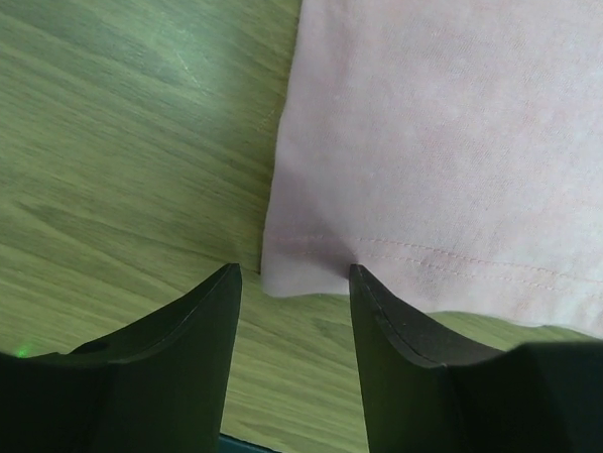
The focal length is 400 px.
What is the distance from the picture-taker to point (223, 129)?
0.13m

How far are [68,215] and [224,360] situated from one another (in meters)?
0.08

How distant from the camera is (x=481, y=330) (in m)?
0.17

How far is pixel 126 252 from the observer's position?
156mm

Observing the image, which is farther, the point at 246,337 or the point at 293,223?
the point at 246,337

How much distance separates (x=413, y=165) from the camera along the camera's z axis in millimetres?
127

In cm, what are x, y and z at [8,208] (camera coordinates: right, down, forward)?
(-10.8, -0.7, 14.7)

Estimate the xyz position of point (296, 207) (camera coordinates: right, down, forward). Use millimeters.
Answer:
(-1, -7, 138)

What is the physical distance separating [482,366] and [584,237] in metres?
0.13

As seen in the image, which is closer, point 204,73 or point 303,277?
point 204,73

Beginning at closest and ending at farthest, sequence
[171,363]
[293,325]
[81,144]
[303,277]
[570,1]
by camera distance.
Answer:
[171,363] → [570,1] → [81,144] → [303,277] → [293,325]

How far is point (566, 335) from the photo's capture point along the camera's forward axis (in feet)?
0.56

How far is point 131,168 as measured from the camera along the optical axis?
0.14 m

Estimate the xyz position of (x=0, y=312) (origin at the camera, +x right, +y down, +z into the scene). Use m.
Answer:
(-0.135, 0.039, 0.179)

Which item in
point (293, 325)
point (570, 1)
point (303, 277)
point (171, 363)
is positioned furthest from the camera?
point (293, 325)

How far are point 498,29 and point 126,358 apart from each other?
0.12 metres

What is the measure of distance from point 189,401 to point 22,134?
0.342 ft

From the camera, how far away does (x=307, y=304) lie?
167 millimetres

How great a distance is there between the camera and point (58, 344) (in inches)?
7.48

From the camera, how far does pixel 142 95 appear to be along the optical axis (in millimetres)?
121

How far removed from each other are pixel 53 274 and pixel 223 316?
9.1 centimetres

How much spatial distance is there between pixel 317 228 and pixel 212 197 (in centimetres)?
3.9
